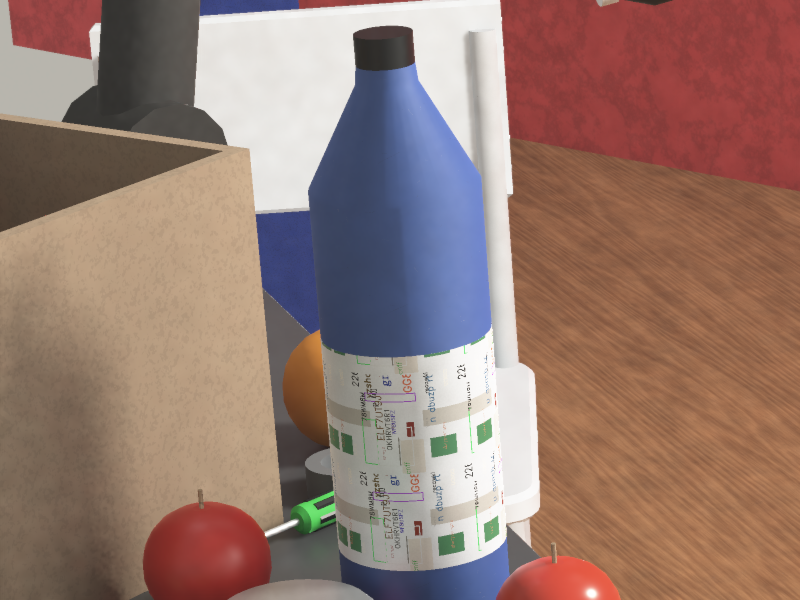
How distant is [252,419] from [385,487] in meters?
0.186

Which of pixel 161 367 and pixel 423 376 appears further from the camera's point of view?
pixel 161 367

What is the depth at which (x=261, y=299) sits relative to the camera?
185.9 centimetres

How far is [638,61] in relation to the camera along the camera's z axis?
5.936 metres

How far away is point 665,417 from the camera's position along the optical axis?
15.390 feet

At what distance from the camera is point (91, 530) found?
70.00 inches

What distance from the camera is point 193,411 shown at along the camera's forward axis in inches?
71.97

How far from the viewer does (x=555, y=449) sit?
4.600 meters

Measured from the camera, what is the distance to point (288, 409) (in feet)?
6.554

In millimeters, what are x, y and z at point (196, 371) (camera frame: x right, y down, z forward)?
(-111, 39, 1826)

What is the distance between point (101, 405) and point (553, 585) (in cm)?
28.1

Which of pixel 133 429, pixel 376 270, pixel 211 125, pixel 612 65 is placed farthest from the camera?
pixel 612 65

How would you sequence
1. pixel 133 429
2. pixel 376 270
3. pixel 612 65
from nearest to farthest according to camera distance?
pixel 376 270 → pixel 133 429 → pixel 612 65

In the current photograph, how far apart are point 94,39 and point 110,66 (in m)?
1.233

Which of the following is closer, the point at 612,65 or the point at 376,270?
the point at 376,270

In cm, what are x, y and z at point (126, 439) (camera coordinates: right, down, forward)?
(-14.6, 7.4, 179.0)

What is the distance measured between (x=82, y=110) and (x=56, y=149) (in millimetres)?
320

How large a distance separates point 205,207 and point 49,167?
0.151 metres

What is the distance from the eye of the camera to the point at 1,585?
1.731 m

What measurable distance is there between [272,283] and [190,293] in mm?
2755

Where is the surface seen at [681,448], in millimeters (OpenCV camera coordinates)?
(383, 202, 4566)

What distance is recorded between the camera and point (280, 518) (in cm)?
189.7

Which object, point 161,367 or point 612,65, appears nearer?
point 161,367
